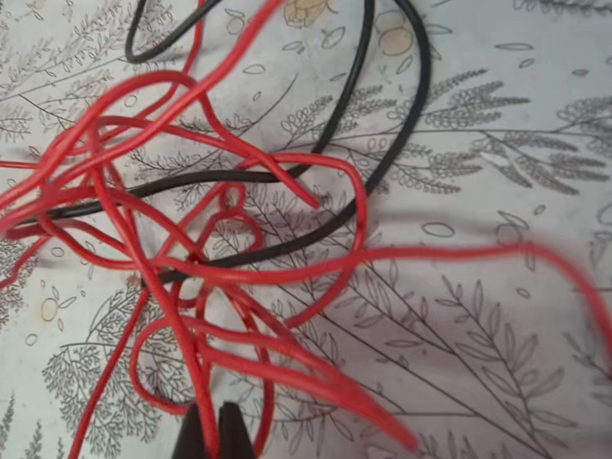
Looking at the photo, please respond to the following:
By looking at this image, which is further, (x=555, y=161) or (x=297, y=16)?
(x=297, y=16)

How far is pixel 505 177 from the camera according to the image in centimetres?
13.0

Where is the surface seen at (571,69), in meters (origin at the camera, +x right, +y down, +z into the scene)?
(0.072, -0.043, 0.132)

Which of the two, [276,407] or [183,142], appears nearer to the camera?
[276,407]

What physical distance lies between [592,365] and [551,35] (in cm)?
8.5

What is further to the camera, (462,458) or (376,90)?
(376,90)

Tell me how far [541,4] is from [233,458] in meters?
0.14

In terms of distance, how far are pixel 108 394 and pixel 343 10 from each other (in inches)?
6.19

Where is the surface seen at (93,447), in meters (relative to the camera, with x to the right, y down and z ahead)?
(-0.076, 0.072, 0.139)

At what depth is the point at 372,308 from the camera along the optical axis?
129 mm

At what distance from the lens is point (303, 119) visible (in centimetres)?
14.8

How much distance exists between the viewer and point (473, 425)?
0.12 metres

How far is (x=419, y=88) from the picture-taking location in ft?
0.46

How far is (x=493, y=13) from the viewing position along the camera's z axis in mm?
141

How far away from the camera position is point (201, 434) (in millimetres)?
82

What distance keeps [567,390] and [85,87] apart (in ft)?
0.67

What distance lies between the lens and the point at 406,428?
0.12 meters
